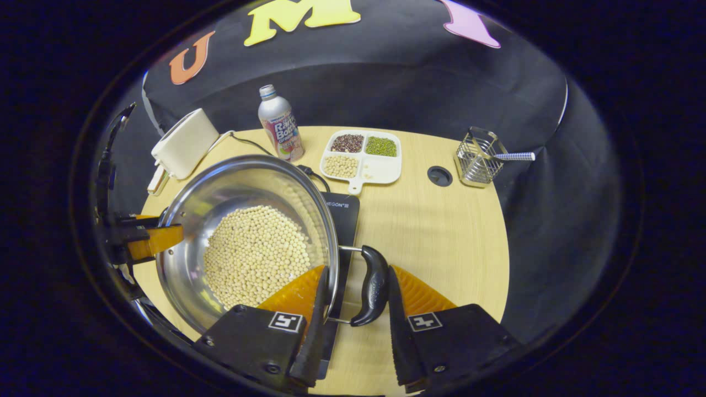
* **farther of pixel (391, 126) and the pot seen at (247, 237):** Pixel (391, 126).
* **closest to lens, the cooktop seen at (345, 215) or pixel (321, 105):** The cooktop seen at (345, 215).
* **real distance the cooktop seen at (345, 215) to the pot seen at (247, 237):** 5.6 inches.
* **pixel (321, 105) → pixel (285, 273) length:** 20.0 inches.
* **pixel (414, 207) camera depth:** 11.5 inches.
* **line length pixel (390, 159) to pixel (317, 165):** 5.9 inches.
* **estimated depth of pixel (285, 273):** 7.2 inches.
